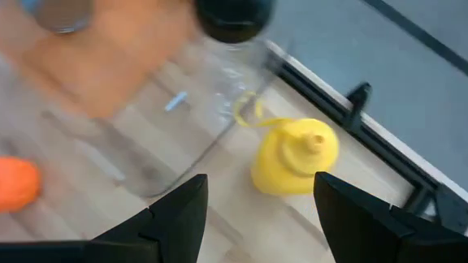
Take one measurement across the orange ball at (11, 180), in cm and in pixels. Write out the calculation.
Actual size ≈ 6.7 cm
Edge pixels: (11, 157), (11, 210)
Size in the image = 210 - 157 = 53 px
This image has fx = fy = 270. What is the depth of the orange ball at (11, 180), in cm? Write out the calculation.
Depth = focal length · actual size / size in the image = 270 · 6.7 / 53 = 34.1 cm
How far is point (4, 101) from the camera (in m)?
0.390
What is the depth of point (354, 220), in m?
0.076
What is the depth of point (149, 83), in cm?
40.5
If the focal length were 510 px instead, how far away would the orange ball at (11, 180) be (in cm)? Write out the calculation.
Depth = focal length · actual size / size in the image = 510 · 6.7 / 53 = 64.5 cm
